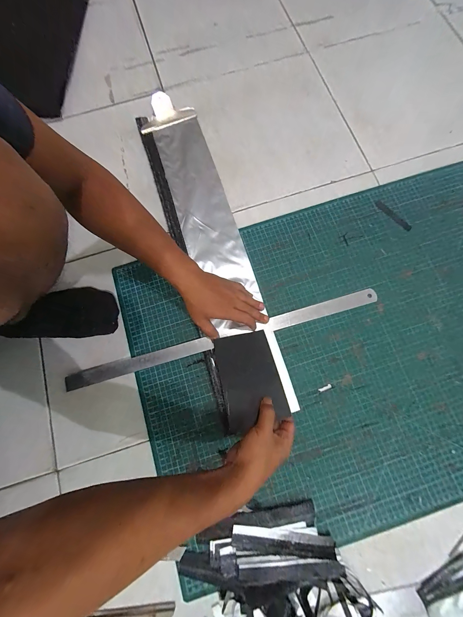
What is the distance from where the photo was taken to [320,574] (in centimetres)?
35.1

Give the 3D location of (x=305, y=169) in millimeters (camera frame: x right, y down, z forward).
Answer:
(174, -327, 543)

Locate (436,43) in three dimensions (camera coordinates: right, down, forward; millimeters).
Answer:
(560, -725, 632)

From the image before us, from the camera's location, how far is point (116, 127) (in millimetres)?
585

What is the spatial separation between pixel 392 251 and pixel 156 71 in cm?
76.8

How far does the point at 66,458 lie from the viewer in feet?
1.381

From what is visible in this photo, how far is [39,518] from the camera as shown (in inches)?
8.25

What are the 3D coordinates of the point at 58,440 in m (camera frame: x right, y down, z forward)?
(-0.316, 0.241, 0.423)

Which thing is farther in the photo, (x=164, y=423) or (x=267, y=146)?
(x=267, y=146)

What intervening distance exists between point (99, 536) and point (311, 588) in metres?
0.379

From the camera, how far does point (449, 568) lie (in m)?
0.370

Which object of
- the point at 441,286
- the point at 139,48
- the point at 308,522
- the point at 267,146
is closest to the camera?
the point at 308,522

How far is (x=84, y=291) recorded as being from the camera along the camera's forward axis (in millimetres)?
467

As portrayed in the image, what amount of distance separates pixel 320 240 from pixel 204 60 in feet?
2.003

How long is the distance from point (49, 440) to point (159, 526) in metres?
0.333

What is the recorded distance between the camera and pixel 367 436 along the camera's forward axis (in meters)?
0.415

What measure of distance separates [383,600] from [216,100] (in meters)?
1.074

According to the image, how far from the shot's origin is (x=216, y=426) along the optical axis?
0.421 meters

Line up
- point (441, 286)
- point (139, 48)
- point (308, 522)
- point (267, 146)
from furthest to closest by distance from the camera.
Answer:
point (139, 48) → point (267, 146) → point (441, 286) → point (308, 522)

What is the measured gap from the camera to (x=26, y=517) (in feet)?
0.684

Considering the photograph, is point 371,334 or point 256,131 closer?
point 371,334

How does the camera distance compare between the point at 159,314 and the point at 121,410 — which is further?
the point at 121,410

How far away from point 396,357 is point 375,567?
1.129 ft
